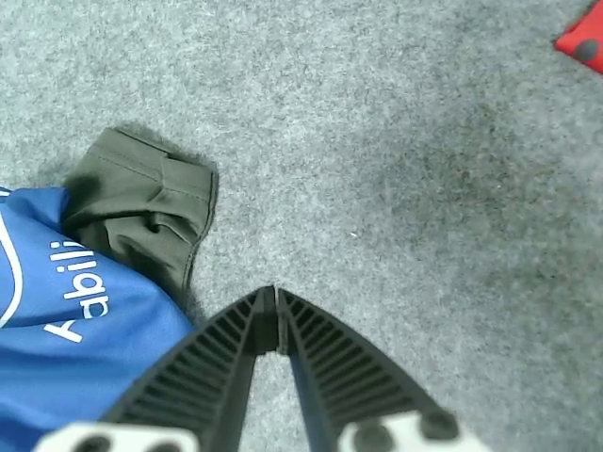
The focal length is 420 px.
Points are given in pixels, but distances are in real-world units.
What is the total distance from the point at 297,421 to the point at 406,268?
97 mm

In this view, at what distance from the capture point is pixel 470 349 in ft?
0.68

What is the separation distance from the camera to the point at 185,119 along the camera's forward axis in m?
0.24

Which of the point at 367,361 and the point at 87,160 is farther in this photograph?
the point at 87,160

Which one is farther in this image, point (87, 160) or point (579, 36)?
point (87, 160)

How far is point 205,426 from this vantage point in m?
0.08

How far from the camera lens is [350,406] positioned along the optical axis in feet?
0.26

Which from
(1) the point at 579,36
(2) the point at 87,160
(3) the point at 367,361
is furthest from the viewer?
(2) the point at 87,160

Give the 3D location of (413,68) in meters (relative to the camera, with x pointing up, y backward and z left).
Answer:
(0.082, -0.220, -0.058)

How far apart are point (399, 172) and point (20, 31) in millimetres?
252

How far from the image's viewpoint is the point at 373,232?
21.8 cm

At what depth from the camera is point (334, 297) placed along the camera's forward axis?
0.723 feet

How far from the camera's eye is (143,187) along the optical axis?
0.756ft

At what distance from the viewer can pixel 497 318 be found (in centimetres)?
20.6

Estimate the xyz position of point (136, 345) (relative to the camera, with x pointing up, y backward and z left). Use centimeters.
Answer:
(-5.8, -21.1, 8.1)

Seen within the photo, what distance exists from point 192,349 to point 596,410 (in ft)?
0.65

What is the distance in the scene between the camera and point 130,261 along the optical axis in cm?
22.2

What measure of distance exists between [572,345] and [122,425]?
20.2 cm

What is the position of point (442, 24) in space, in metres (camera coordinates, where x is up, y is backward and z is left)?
(0.104, -0.218, -0.073)

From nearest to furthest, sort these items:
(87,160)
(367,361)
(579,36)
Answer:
(367,361) → (579,36) → (87,160)

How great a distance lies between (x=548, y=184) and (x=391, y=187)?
0.241 feet

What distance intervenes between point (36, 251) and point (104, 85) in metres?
0.11
